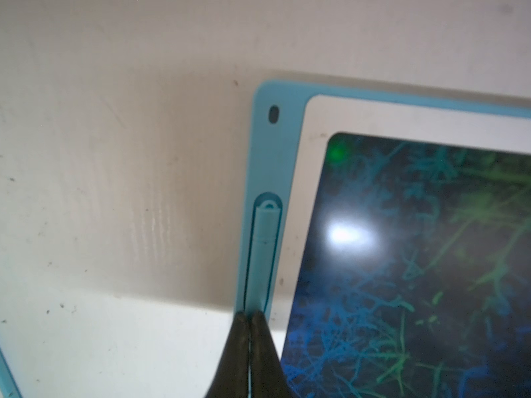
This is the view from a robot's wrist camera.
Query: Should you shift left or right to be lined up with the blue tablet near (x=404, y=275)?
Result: right
